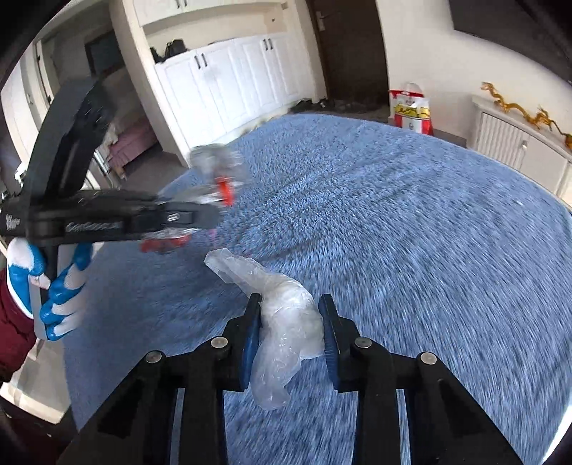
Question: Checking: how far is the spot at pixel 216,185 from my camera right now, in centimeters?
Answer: 16.5 cm

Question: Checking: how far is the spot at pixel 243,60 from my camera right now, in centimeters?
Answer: 139.1 cm

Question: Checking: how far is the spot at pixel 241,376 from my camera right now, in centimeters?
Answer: 6.5 cm

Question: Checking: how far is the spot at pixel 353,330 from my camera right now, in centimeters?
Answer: 8.6 cm

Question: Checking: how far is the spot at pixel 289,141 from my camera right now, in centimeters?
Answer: 32.2 cm

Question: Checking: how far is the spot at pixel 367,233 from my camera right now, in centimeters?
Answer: 17.2 cm

